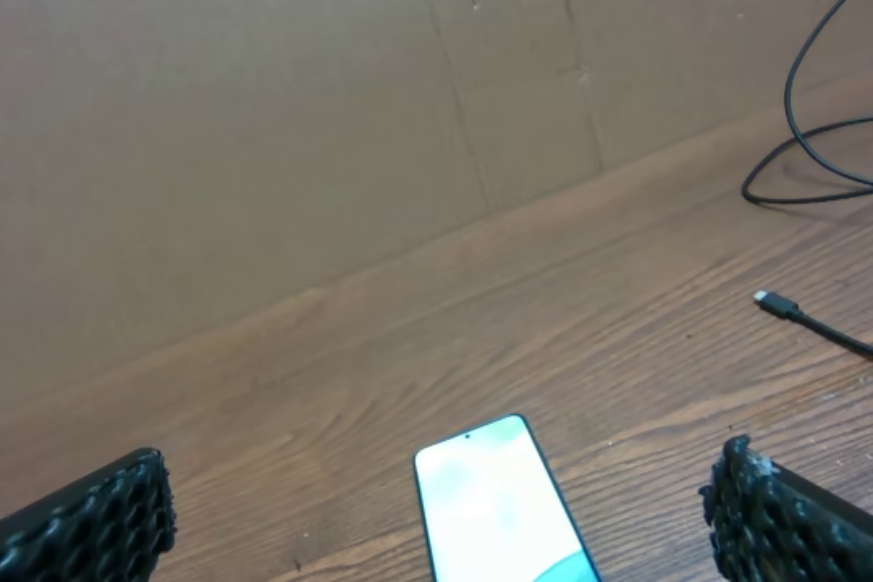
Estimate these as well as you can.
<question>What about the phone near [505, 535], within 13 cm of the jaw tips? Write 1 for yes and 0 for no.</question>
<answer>0</answer>
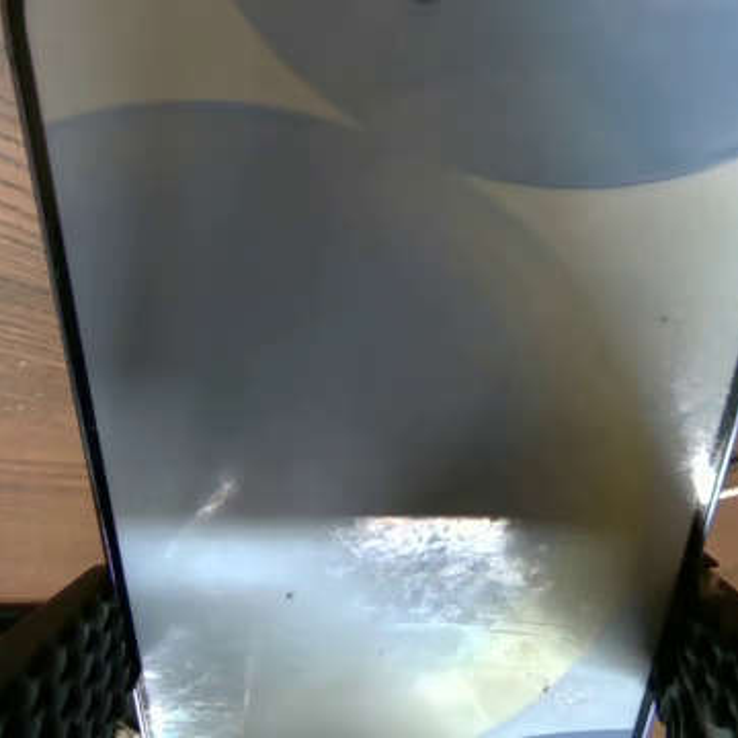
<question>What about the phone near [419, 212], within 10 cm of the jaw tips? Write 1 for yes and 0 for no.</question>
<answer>1</answer>
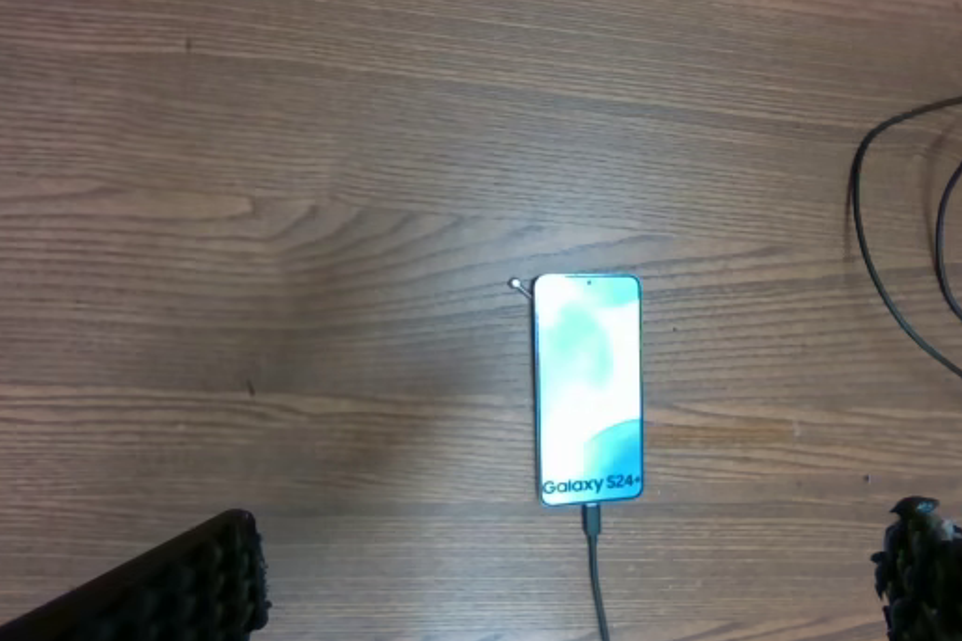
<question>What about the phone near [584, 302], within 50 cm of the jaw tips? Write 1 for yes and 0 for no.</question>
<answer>1</answer>
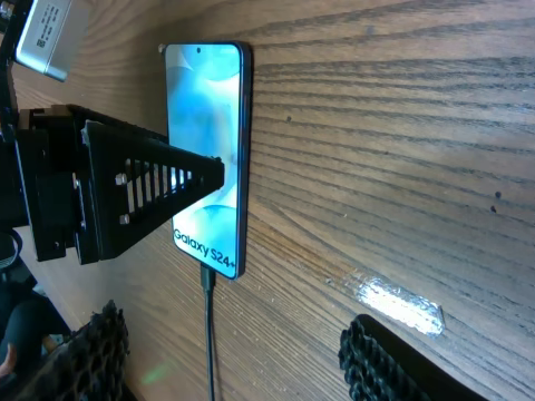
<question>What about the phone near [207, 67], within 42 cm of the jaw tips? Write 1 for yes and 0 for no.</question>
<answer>1</answer>
